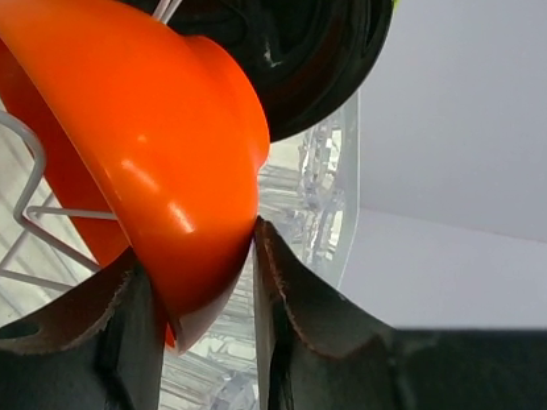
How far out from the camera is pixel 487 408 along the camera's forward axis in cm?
3.3

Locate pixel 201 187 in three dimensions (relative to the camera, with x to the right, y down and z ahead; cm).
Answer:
(-1.6, -0.4, 11.2)

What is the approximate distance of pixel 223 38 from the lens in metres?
0.23

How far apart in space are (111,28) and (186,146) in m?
0.03

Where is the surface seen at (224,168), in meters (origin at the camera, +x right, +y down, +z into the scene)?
(-0.011, -0.009, 0.119)

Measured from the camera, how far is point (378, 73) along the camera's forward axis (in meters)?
0.70

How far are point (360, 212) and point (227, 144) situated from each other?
0.85 m

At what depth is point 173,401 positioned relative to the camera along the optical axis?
7.41 inches

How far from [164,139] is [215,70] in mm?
34

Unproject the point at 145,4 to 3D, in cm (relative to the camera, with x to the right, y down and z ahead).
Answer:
(-5.5, -8.6, 21.3)

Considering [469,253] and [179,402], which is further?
[469,253]

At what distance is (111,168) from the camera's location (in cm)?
9.8

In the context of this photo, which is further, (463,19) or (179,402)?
(463,19)

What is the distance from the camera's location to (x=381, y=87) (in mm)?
714

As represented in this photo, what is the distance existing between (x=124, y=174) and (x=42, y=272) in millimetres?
176

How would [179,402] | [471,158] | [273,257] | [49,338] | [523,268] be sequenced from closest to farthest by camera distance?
1. [49,338]
2. [273,257]
3. [179,402]
4. [471,158]
5. [523,268]

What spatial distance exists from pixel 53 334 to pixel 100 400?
1.2 cm

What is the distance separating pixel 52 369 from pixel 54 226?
21.5cm

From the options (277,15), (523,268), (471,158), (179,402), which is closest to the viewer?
(179,402)

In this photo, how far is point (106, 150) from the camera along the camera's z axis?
0.10 meters

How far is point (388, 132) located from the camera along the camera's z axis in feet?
2.55

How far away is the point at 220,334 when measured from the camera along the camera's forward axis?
0.25 metres

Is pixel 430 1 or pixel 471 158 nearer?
pixel 430 1
